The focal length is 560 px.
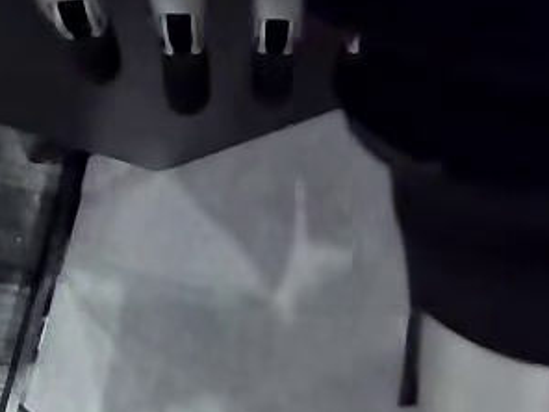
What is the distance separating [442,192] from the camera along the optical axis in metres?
0.085

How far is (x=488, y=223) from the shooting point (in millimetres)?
85

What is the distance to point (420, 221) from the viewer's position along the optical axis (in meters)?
0.095

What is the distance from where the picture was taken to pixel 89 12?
13.8 cm

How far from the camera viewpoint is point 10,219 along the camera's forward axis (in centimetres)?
60.8

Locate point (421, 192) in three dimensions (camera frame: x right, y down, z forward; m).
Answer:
(0.023, -0.002, 0.088)

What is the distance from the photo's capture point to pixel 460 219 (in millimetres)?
87

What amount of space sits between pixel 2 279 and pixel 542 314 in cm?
60.6

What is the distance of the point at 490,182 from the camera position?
7.8 cm

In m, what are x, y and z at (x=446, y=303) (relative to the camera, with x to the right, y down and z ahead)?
(0.031, 0.018, 0.106)

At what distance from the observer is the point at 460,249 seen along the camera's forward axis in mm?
93

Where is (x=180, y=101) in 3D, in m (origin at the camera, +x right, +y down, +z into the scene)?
(-0.026, -0.029, 0.152)

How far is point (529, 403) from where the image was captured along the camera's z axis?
0.411 ft
